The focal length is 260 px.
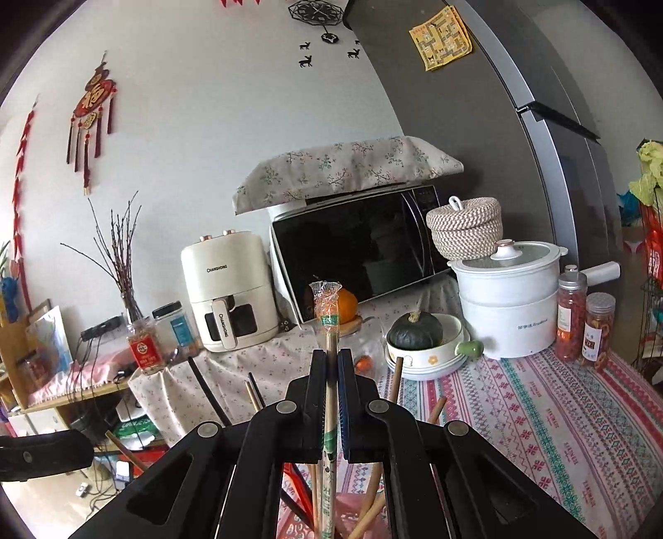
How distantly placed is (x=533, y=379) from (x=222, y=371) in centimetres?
67.8

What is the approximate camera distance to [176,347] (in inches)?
23.09

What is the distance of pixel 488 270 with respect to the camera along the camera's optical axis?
361mm

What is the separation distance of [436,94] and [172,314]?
106.1 cm

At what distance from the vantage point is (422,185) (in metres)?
0.61

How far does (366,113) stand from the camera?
0.86 m

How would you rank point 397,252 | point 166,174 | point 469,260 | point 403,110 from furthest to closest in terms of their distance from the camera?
point 403,110
point 166,174
point 397,252
point 469,260

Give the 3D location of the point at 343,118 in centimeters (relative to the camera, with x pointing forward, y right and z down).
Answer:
(85.0, 4.1, -69.0)

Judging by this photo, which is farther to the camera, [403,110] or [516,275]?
[403,110]

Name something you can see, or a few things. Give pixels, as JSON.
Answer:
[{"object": "holder", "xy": [352, 518]}]

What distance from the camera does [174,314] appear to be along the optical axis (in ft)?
1.93

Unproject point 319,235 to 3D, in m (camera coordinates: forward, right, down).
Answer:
(0.566, -0.032, -0.126)

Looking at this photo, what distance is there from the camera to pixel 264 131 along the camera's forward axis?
0.80 m

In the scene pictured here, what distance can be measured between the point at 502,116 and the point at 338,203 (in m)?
0.52

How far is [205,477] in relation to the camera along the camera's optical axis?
4.7 centimetres

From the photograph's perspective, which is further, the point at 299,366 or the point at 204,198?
the point at 204,198

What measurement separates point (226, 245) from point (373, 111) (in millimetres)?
822

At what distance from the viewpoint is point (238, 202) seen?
0.46 metres
